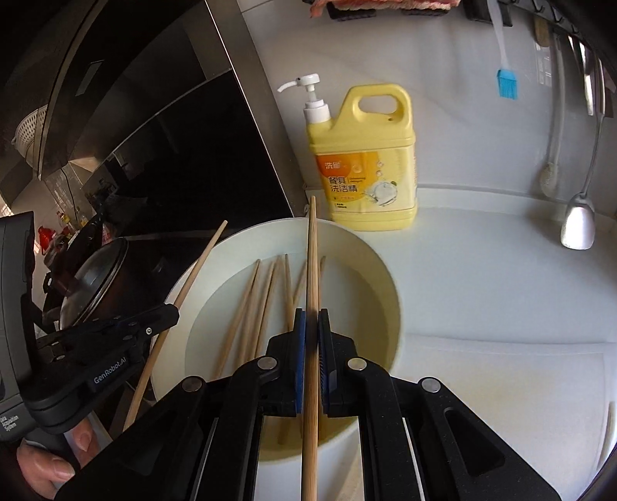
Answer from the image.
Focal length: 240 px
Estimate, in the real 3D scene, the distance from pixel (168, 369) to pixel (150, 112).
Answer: About 0.421 meters.
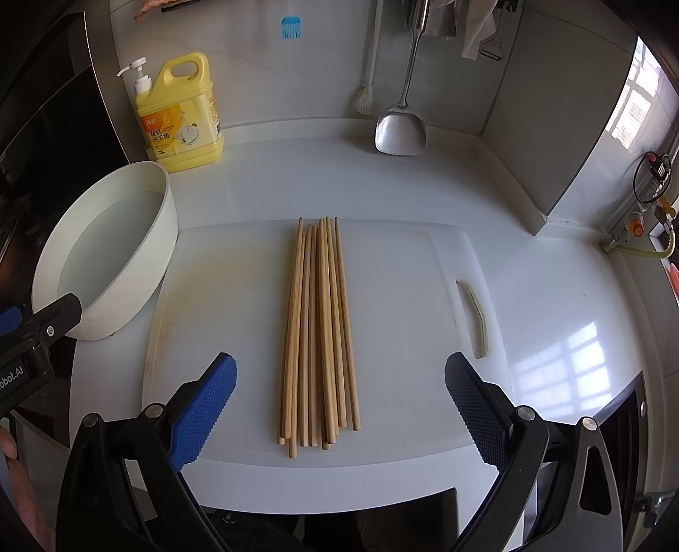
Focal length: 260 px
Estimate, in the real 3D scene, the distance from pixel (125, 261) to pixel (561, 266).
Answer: About 0.681 meters.
